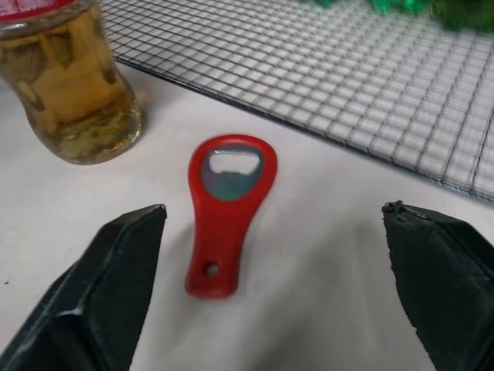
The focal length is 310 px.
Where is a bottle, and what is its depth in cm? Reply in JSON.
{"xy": [82, 111], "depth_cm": 15.1}
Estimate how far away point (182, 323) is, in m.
0.111
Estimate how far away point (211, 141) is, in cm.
17.2
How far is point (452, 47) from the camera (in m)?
0.228
